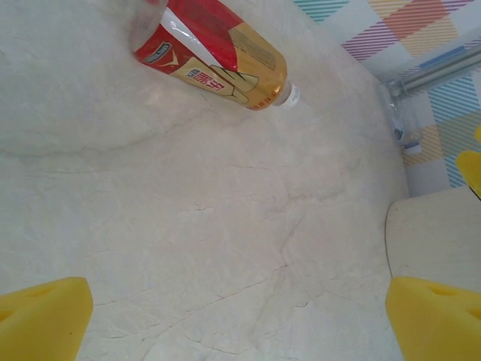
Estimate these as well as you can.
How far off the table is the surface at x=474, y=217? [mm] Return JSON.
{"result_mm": 133}

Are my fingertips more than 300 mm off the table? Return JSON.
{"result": false}

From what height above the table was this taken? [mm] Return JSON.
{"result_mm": 213}

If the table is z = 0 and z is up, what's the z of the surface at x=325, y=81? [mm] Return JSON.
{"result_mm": 0}

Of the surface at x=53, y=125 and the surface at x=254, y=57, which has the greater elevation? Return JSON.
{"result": "surface at x=254, y=57"}

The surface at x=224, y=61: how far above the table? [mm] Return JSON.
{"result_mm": 58}

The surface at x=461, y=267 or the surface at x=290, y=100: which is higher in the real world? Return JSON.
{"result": "surface at x=461, y=267"}

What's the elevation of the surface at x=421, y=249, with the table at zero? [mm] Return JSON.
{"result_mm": 56}

